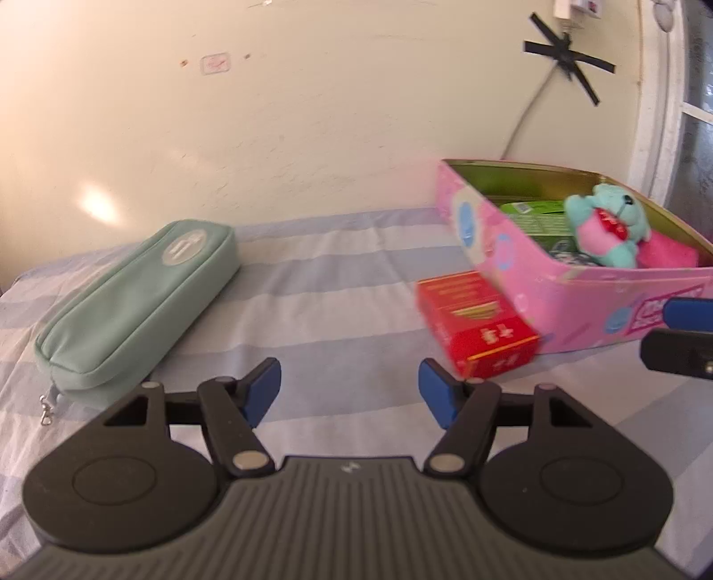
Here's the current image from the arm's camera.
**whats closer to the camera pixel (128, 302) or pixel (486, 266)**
Pixel (128, 302)

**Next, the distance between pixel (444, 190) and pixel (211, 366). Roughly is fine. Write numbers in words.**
Thirty-one centimetres

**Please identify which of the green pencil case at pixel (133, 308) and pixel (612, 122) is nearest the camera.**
The green pencil case at pixel (133, 308)

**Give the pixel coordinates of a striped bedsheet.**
(321, 285)

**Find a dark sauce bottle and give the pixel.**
No dark sauce bottle visible

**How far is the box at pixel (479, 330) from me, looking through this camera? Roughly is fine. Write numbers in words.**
Nineteen centimetres

